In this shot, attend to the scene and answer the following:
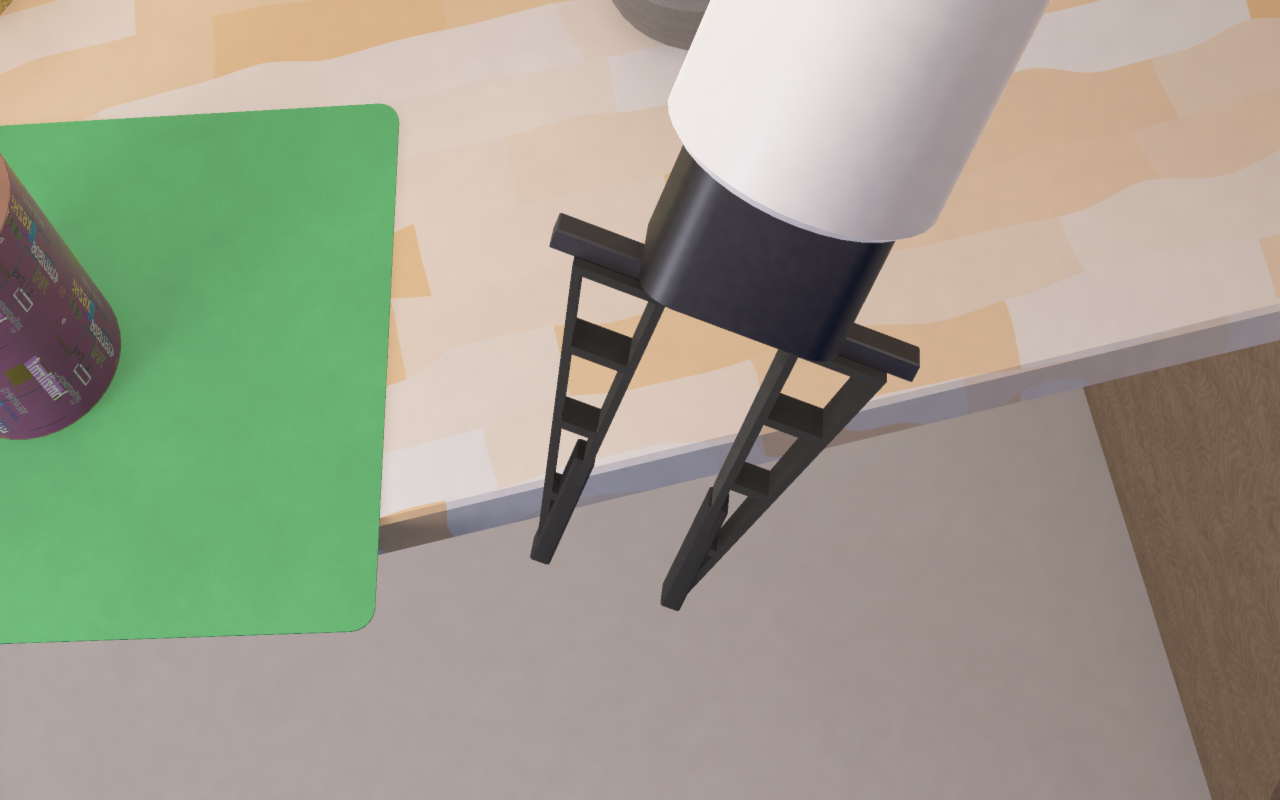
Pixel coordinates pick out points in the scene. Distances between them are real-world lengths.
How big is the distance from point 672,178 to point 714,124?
0.045m

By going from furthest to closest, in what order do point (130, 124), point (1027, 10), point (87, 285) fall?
point (130, 124), point (87, 285), point (1027, 10)

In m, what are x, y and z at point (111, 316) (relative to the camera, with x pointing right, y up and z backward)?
(-0.188, 0.030, -0.874)

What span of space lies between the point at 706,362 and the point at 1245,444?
0.535m

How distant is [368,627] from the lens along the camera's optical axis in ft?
5.879

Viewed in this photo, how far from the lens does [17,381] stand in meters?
0.830

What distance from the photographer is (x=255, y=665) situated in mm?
1790

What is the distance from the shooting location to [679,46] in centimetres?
90.1

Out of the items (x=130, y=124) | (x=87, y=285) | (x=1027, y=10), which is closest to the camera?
(x=1027, y=10)

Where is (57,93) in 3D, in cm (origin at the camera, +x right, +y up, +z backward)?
(-22.1, 11.6, -93.2)

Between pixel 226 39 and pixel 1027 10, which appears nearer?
pixel 1027 10

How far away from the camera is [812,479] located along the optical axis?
1797mm

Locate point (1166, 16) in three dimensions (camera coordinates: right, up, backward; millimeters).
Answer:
(190, 139, -889)

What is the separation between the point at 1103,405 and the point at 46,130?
978mm

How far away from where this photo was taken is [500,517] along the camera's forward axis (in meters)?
0.862

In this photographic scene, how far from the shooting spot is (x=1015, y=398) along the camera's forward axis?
86.1 centimetres

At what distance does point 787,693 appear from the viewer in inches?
68.29

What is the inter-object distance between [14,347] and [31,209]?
48mm

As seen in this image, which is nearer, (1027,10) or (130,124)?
(1027,10)

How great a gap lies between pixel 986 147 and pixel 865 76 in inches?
12.62

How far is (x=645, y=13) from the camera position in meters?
0.891

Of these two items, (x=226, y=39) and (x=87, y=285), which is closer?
(x=87, y=285)

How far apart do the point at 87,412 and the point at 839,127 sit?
0.390 meters
